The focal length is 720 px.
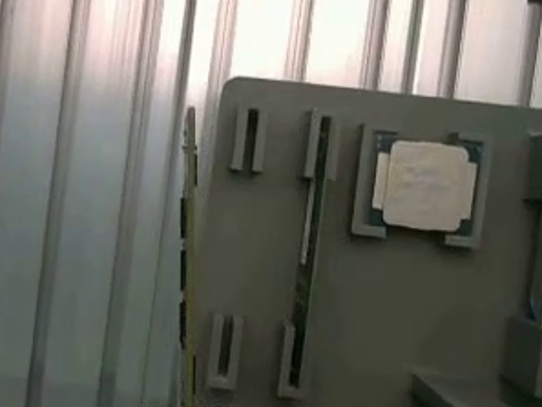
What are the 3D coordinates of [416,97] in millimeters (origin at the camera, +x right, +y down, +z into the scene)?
(73, -54, 387)

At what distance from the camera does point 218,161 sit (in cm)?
37.8

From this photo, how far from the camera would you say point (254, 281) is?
0.378m

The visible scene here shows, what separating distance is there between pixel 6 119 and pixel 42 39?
48 mm

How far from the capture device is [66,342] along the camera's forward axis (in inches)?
14.95

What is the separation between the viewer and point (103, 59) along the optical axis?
0.381 meters

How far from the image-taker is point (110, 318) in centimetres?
38.2

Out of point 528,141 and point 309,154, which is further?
point 528,141

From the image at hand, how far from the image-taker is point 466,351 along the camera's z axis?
0.390m

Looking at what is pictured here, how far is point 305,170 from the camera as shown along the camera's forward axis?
36.1cm

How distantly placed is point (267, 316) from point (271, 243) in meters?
0.038

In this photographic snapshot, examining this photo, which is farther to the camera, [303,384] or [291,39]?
[291,39]

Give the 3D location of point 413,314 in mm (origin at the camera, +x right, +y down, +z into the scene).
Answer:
(72, 57, 387)

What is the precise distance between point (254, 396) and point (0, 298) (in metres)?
0.146

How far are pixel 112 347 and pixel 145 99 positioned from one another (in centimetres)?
13.6

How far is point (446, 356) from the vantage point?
389 millimetres

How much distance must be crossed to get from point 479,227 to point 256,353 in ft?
0.421

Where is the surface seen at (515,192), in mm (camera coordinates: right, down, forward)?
(123, -6, 392)

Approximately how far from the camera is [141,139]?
38.3 cm
